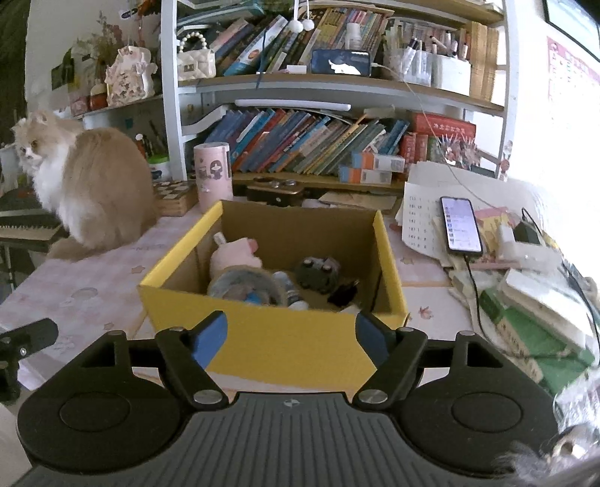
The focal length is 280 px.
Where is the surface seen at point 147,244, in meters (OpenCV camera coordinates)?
(-0.290, -0.008, 0.524)

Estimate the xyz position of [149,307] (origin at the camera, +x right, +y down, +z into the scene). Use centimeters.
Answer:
(-13.3, 5.6, 24.1)

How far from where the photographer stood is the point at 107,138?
46.3cm

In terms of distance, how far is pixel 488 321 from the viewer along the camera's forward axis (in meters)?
0.320

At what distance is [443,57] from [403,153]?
0.306 metres

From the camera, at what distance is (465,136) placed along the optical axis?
2.195 feet

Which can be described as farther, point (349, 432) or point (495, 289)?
point (495, 289)

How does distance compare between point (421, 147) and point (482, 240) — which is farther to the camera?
point (421, 147)

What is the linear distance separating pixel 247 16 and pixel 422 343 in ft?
2.634

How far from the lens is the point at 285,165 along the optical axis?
789 mm

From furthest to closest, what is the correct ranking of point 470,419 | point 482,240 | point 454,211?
1. point 454,211
2. point 482,240
3. point 470,419

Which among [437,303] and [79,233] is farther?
[79,233]

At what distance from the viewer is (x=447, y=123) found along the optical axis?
0.674 m

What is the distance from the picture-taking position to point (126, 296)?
1.272 ft

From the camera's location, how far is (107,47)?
2.090 ft

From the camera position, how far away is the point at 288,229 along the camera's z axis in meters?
0.408

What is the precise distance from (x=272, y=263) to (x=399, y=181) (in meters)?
0.482

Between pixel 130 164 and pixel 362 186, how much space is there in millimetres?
572

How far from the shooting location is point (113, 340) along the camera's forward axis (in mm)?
74

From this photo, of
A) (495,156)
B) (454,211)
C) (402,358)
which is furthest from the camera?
(495,156)

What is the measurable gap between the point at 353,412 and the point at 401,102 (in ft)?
3.018

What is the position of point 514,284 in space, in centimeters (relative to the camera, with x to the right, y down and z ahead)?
(32.5, 5.2, 30.7)

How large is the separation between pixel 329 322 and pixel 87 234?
0.523 metres
